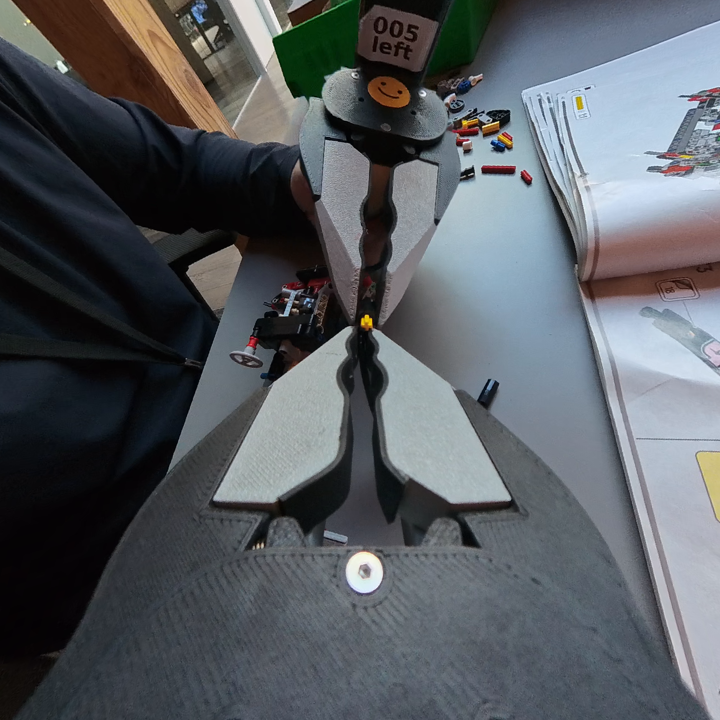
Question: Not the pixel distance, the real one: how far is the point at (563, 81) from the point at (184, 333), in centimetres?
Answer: Looks like 47.3 cm.

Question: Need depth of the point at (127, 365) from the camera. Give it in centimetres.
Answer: It's roughly 29.1 cm from the lens.

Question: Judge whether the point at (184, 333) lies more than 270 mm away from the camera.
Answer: Yes.

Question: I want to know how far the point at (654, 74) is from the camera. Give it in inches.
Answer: Its depth is about 10.3 in.

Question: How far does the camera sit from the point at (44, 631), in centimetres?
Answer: 28.9 cm from the camera.

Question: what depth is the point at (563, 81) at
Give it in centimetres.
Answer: It's 30.8 cm away.

